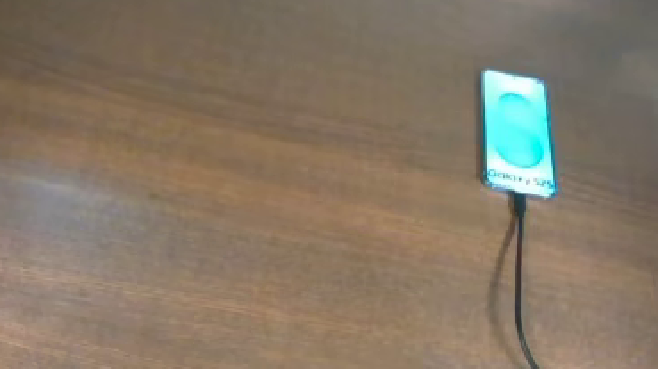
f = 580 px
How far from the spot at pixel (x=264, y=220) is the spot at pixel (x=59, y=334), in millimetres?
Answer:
177
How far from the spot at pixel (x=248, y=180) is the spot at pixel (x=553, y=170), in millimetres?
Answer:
298
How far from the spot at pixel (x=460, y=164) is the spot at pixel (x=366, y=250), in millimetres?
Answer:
137
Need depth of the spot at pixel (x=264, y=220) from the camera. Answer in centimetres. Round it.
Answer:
48
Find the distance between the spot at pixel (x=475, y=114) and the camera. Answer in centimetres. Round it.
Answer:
59
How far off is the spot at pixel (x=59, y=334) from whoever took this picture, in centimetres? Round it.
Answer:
40
